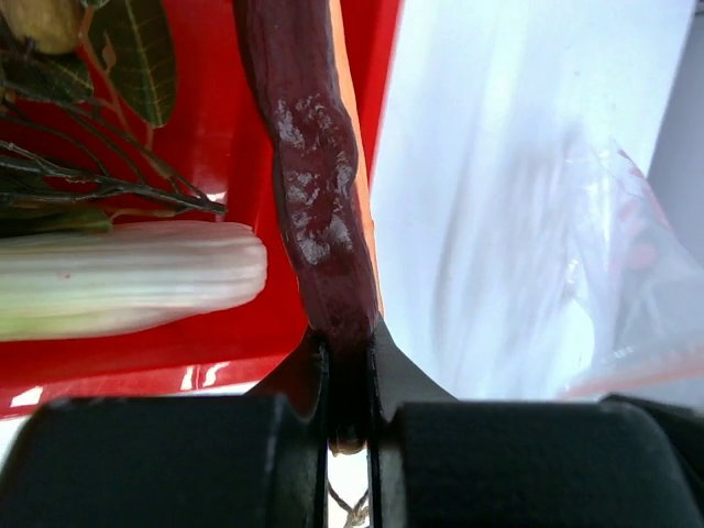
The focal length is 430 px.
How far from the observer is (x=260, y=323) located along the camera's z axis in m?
0.212

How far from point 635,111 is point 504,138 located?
318 mm

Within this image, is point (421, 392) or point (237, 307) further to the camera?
point (237, 307)

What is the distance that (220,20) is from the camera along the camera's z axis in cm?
21.1

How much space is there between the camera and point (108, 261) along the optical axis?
6.20 inches

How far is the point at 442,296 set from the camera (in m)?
0.397

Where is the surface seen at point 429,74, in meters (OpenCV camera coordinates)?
(0.057, -0.141, 0.325)

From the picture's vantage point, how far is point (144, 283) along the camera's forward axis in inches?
6.56

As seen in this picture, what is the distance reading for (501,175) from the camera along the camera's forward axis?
1.356ft

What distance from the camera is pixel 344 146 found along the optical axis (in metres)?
0.099

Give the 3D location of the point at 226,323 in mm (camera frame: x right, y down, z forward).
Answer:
(-62, 31, 204)

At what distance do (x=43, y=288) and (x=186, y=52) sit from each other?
0.129 metres

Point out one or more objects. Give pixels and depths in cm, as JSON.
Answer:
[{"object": "purple-brown sweet potato", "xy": [314, 177], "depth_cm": 10.0}, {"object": "green-white stalk", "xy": [122, 276], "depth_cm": 16.0}, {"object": "tan berry", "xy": [39, 20], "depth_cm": 13.5}]

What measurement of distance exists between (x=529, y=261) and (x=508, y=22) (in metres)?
0.247

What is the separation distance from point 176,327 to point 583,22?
1.648 feet

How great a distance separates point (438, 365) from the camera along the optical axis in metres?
0.419

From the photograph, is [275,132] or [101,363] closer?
[275,132]

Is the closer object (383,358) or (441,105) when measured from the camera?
(383,358)
